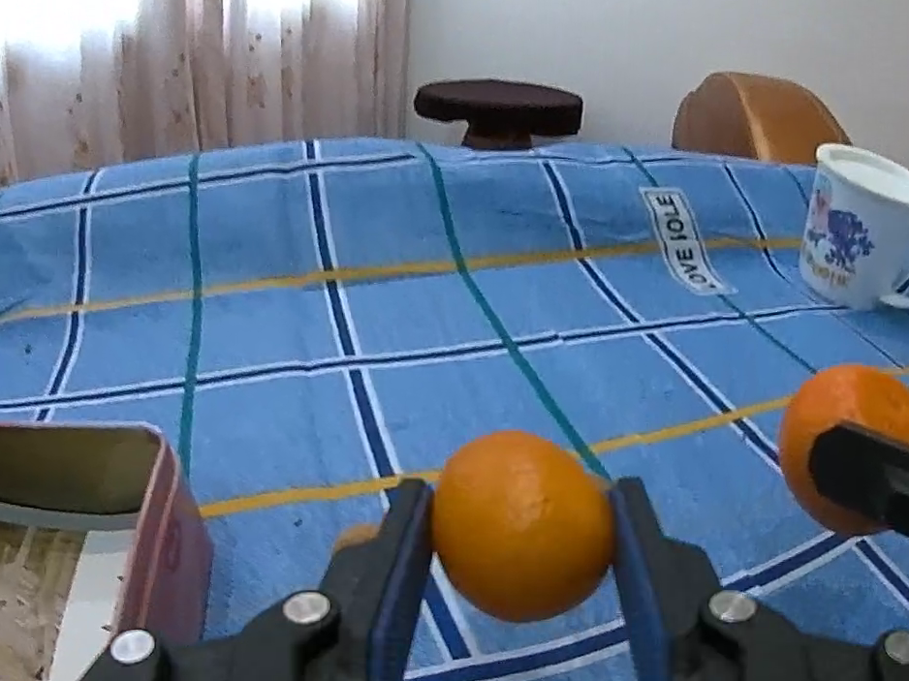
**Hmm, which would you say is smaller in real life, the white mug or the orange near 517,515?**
The orange

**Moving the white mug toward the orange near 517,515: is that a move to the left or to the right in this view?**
Left

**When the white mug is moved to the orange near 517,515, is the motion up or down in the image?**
Down

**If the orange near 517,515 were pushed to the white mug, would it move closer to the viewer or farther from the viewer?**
Farther

